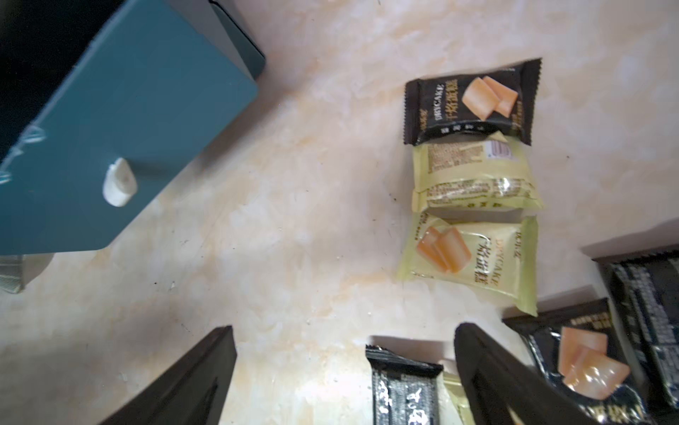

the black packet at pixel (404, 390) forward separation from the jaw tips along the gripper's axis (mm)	29
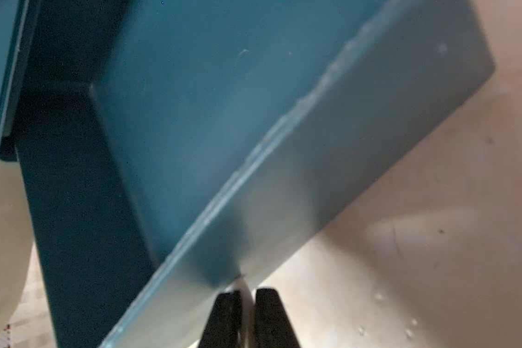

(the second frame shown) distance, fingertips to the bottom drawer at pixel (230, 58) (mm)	88
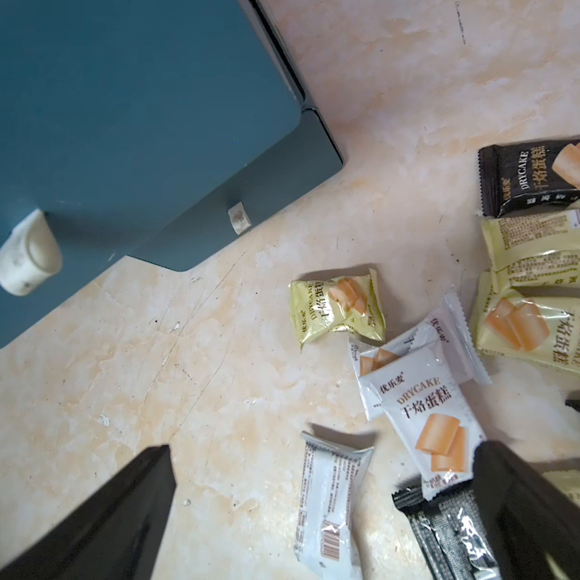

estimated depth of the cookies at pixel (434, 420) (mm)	193
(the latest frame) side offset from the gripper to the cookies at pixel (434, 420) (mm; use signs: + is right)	68
